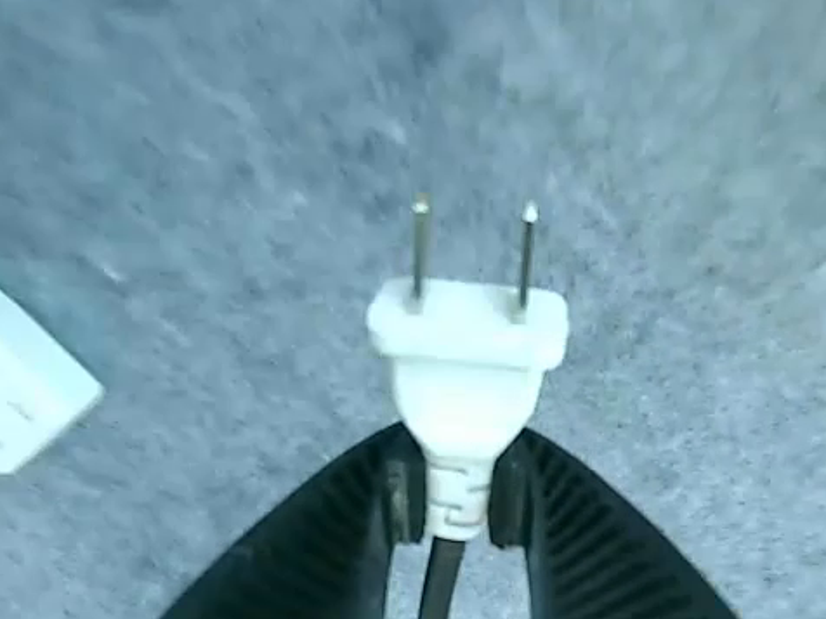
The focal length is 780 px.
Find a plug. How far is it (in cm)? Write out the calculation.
Position in the image: (464, 342)
Opposite edges: (393, 383), (568, 333)
Size in the image = √((568 - 393)² + (383 - 333)²) = 182 px
Actual size ≈ 2.8 cm
Depth = focal length × actual size / size in the image = 780 × 2.8 / 182 = 12.0 cm
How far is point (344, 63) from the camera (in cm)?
18.2
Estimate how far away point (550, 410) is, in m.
0.220
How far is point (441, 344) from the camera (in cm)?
11.2
